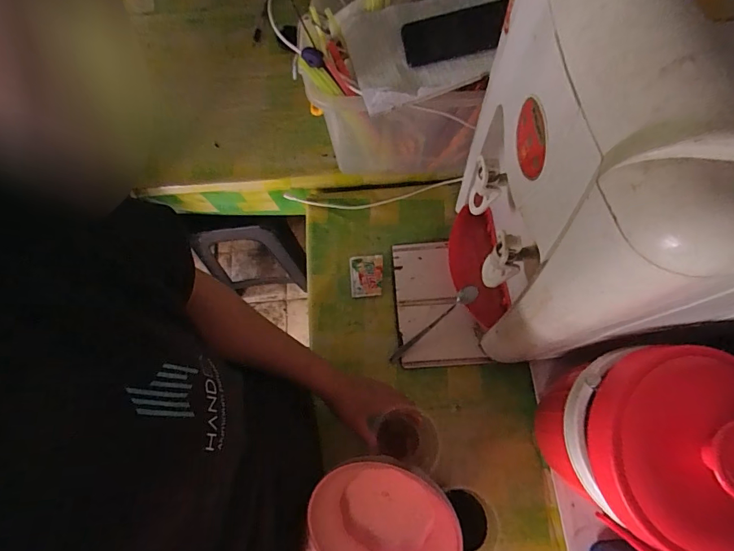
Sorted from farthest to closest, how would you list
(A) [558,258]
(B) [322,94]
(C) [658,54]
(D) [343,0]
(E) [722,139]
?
(D) [343,0], (B) [322,94], (A) [558,258], (C) [658,54], (E) [722,139]

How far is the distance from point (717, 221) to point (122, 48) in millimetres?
1102

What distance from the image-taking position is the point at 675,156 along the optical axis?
0.211m

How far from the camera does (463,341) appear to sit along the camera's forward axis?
66.2cm

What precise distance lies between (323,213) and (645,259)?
0.580 m

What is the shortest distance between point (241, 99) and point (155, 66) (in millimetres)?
238

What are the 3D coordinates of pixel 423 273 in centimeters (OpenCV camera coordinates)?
(9.7, -0.3, 70.5)

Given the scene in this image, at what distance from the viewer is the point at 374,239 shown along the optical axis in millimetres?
734

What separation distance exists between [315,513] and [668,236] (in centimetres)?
37.0

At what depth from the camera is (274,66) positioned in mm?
856

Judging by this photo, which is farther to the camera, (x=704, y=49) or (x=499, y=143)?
(x=499, y=143)

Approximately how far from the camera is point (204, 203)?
2.760 ft

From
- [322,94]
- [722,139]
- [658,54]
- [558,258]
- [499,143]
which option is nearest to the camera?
[722,139]

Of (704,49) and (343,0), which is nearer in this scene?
(704,49)

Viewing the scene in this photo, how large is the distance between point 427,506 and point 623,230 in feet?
1.060

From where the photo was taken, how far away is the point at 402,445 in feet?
2.010

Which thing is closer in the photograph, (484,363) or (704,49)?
(704,49)

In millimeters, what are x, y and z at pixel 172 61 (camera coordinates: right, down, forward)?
(-419, -460, 881)

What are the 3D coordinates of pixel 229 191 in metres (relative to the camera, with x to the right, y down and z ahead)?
(-0.266, -0.162, 0.791)

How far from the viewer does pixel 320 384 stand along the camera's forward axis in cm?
49.1

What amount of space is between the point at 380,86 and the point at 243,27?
0.534 metres

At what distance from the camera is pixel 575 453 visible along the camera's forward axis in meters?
0.425

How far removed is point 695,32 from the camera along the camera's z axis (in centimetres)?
21.9
